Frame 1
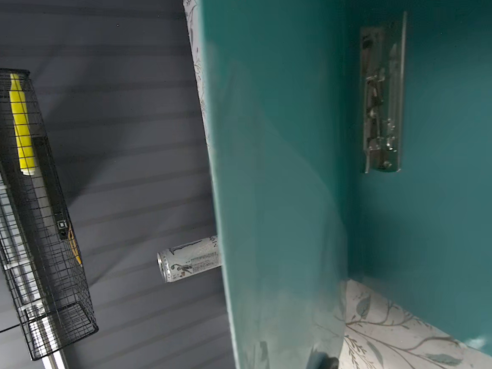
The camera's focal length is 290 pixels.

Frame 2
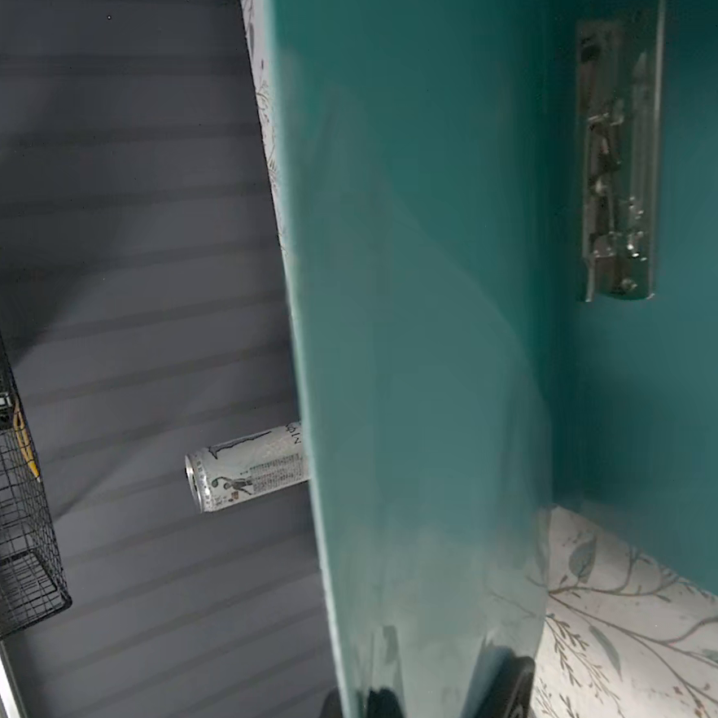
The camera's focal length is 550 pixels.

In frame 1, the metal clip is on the right.
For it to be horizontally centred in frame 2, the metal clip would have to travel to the left.
